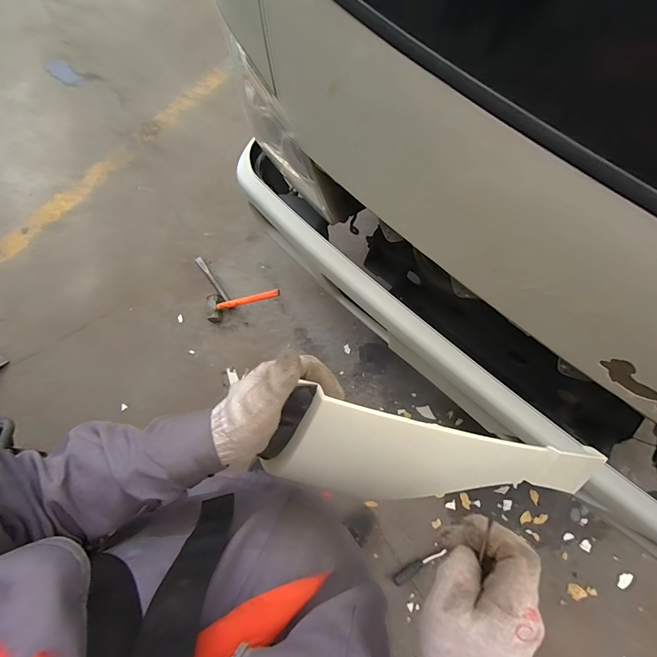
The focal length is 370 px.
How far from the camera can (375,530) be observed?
123.6 cm

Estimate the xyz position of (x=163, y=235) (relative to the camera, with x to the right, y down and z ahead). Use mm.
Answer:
(-729, -411, 1645)

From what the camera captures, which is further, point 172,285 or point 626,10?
point 172,285

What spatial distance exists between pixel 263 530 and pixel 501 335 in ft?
2.67

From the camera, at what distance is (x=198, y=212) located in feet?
5.63

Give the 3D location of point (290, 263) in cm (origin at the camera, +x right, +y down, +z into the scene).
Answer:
(-16.6, -28.5, 162.9)

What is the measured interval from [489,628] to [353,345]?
1.25 m

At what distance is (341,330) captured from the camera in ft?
4.96

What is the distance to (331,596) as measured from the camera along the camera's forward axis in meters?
0.30

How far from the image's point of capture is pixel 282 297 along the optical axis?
158.1 centimetres

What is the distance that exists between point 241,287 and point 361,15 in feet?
4.06

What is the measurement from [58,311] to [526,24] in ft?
5.71

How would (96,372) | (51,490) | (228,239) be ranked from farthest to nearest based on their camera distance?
1. (228,239)
2. (96,372)
3. (51,490)

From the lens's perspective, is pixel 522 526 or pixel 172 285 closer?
pixel 522 526

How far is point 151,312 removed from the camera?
152.6 centimetres

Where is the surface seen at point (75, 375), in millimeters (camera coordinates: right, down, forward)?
(-977, 182, 1442)

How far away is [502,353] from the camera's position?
0.97 meters

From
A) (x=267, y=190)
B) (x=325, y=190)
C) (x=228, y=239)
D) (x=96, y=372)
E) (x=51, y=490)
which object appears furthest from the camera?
(x=228, y=239)

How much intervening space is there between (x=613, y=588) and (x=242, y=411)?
1543mm

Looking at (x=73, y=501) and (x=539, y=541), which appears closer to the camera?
(x=73, y=501)

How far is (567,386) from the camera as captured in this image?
2.910ft

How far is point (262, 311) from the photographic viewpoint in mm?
1560

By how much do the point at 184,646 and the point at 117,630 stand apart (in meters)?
0.04
